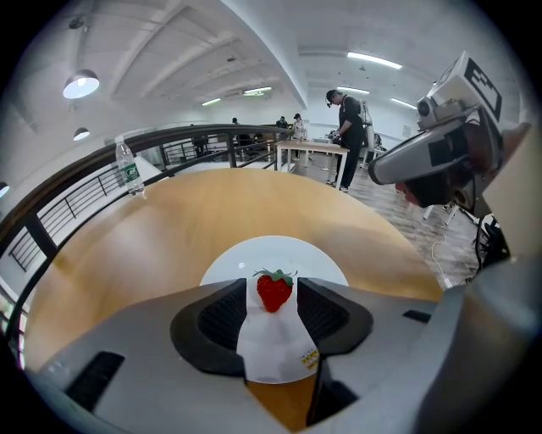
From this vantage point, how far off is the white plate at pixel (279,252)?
Roughly 15.1 cm from the viewpoint.
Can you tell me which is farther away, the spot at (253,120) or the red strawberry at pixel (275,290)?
The spot at (253,120) is the more distant one.
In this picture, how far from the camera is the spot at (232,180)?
The camera is 39.7 cm from the spot at (232,180).
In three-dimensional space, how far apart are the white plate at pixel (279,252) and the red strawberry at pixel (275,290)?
My estimate is 6.0 cm.
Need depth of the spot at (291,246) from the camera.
About 15.8 cm from the camera.
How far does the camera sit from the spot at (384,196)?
It's roughly 212.5 cm from the lens.
